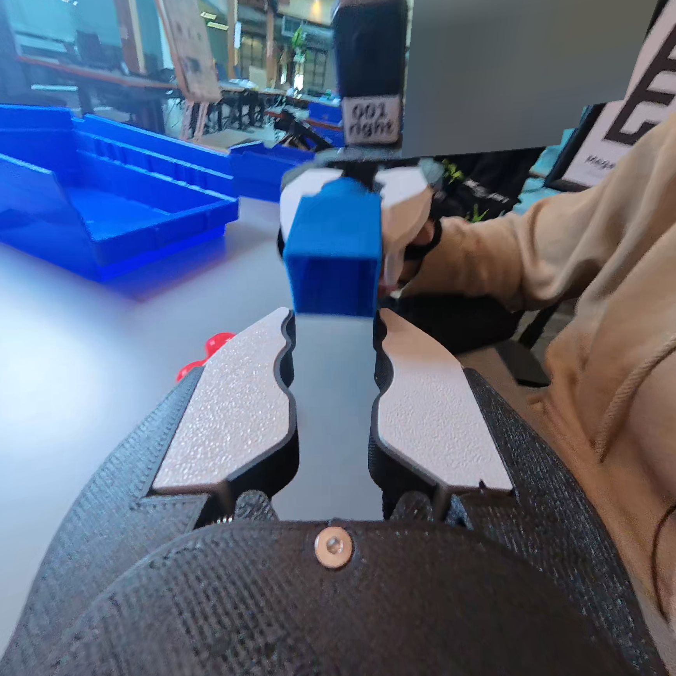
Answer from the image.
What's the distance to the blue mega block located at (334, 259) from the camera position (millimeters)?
101
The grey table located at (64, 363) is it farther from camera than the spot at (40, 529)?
Yes
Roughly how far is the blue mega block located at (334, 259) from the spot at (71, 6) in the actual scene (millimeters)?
6569
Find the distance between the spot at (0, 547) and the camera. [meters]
0.140
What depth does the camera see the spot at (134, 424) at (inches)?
7.8
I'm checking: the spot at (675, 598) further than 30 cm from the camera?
No
